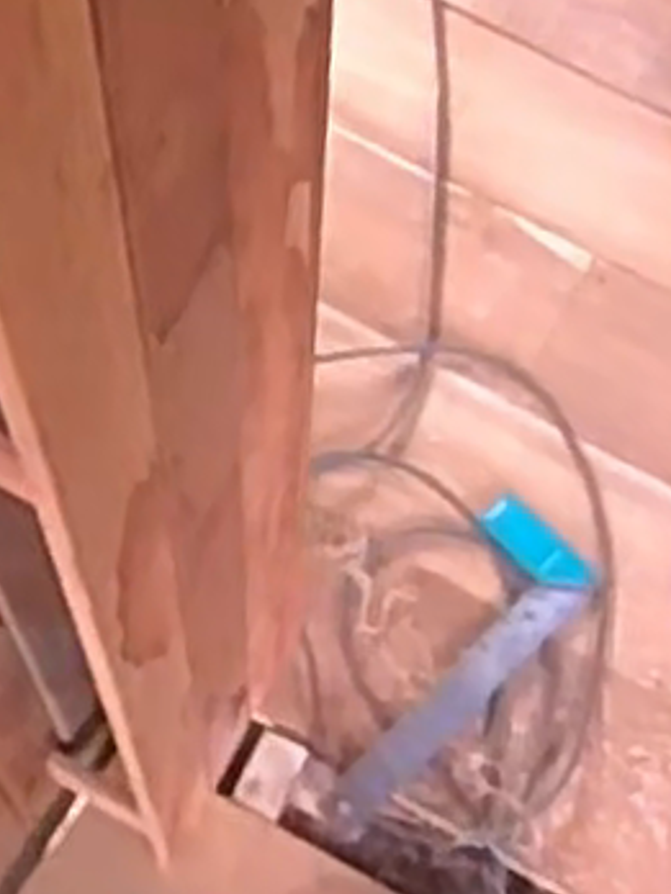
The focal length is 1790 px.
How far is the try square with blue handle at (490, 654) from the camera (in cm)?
149.7
